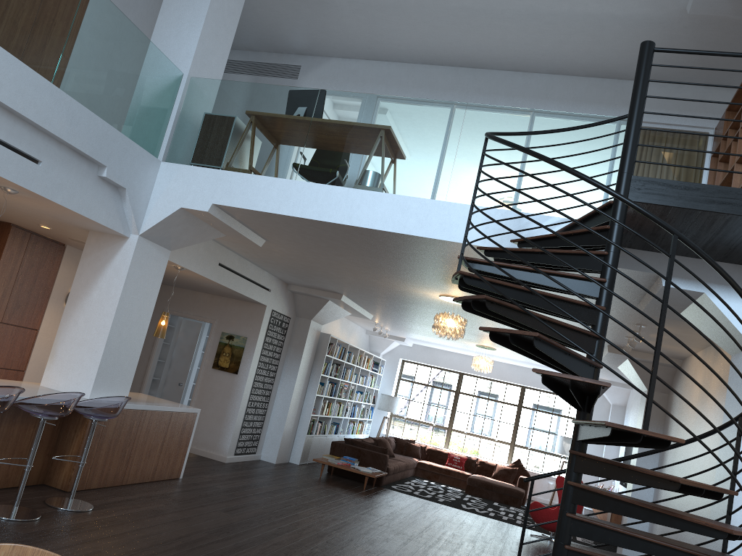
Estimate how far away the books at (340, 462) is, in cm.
1085.2
